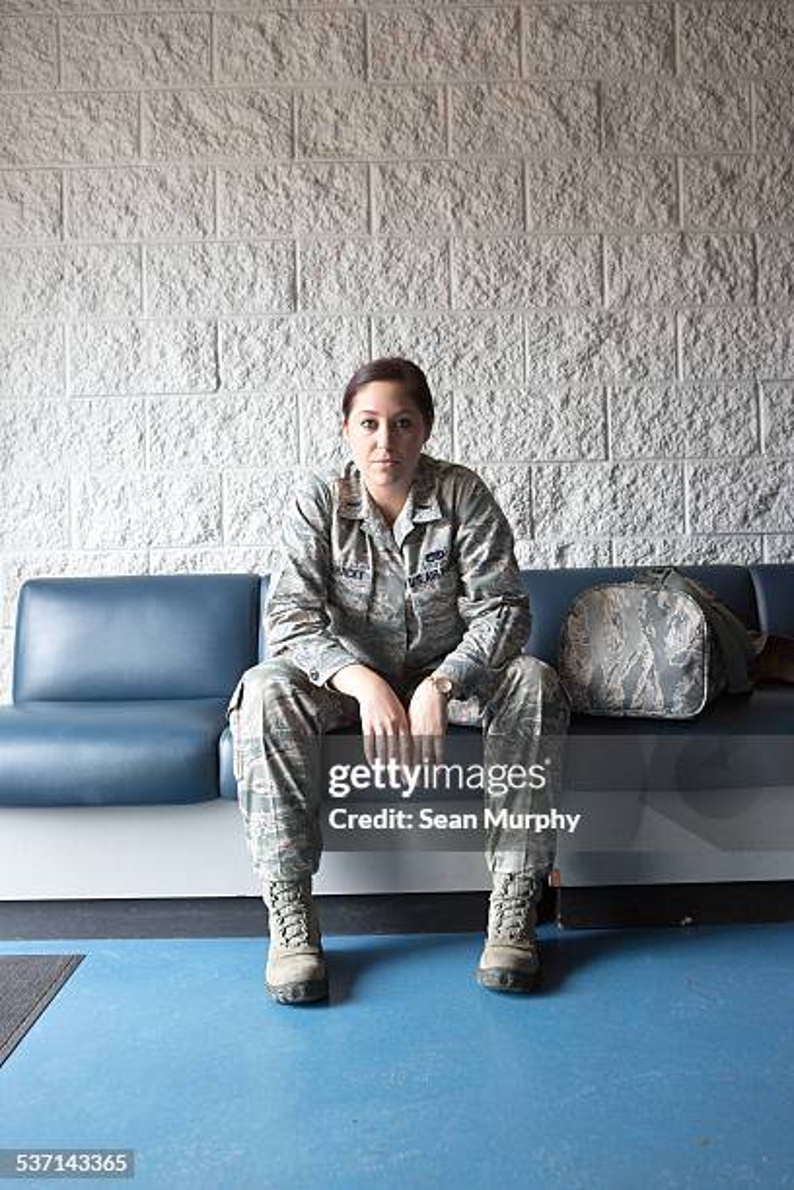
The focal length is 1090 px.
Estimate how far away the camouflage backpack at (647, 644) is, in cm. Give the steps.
Endpoints: (560, 644), (759, 644)
Physical span ~ 37.4 cm
Span in pixels = 759 - 560 = 199 px
Depth = focal length * physical span / span in pixels = 1090 * 37.4 / 199 = 204.9 cm
